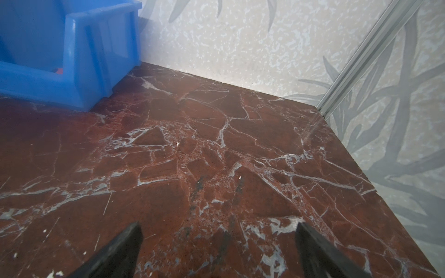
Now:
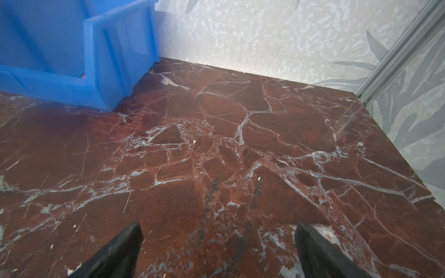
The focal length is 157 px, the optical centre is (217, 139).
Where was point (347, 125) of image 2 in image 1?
[311, 133]
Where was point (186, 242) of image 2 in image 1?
[173, 240]
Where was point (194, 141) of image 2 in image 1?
[177, 143]
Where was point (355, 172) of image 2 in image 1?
[319, 171]
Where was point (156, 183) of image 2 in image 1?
[139, 183]
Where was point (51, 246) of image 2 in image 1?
[15, 254]
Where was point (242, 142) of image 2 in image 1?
[223, 145]
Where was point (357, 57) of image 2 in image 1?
[317, 77]
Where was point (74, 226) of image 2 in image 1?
[44, 231]
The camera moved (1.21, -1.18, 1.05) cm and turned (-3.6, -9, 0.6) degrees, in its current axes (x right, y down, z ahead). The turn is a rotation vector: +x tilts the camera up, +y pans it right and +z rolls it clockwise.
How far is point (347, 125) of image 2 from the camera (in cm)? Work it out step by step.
Same point in image 1: (311, 133)
Lens distortion: small
With the camera's turn undone = (311, 133) rotated by (3.6, 9, -0.6) degrees = (349, 121)
Parallax in y = 121 − 125 = -4 px, too small to triangulate
Depth by eye ≈ 29.6 cm
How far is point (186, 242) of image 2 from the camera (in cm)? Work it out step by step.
Same point in image 1: (173, 240)
Lens distortion: small, but non-square pixels can throw off triangulation
Depth by eye ≈ 15.0 cm
